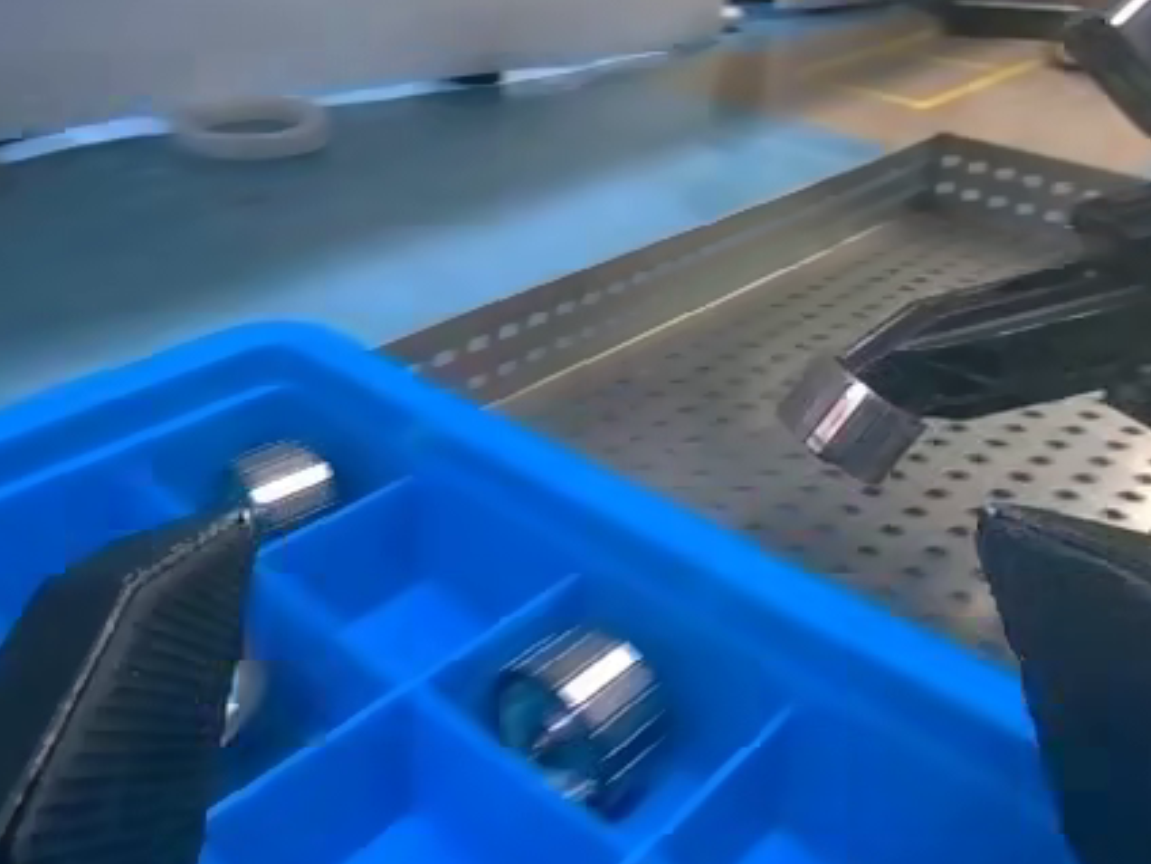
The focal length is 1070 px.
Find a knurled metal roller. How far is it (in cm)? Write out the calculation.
Position in the image: (582, 707)
Endpoints: (524, 654), (647, 765)
Size in the image = sqrt((647 - 524)^2 + (765 - 654)^2) = 166 px
True size ≈ 3.4 cm
Depth = focal length * true size / size in the image = 1070 * 3.4 / 166 = 21.9 cm
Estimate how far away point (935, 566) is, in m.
0.31
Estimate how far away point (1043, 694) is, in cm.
9.1
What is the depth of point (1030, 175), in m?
0.54
